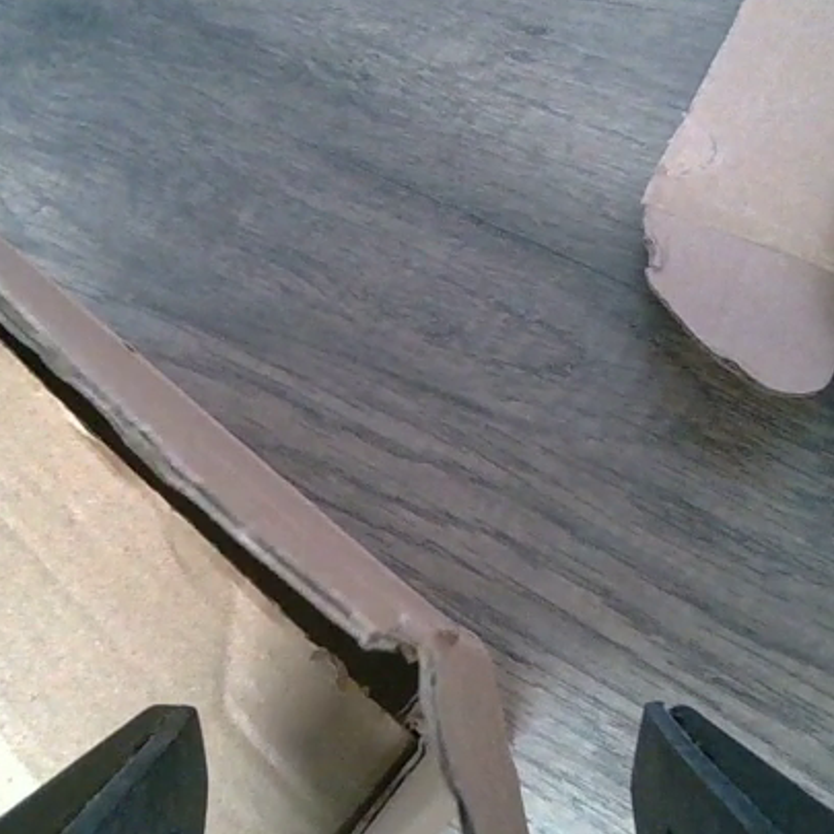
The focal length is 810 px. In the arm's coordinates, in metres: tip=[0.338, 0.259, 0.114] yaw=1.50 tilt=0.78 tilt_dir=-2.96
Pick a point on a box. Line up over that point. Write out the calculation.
Box: pixel (60, 550)
Where the gripper would land: (433, 751)
Offset right in the picture ~ -0.056 m
Offset up in the picture ~ 0.028 m
Picture right, in the arm's axes = (cos(yaw), sin(yaw)) = (cos(1.50), sin(1.50)) = (0.071, 0.997)
Picture up, in the arm's axes = (-sin(yaw), cos(yaw)) = (-0.997, 0.071)
Move = offset right * picture right + offset up * picture up = -0.056 * (0.071, 0.997) + 0.028 * (-0.997, 0.071) = (-0.032, -0.054) m
New position = tip + move = (0.338, 0.259) + (-0.032, -0.054) = (0.306, 0.205) m
Distance to move = sqrt((-0.032)**2 + (-0.054)**2) = 0.063 m
Lined up to begin with (within 0.02 m)? 0.063 >= 0.02, so no
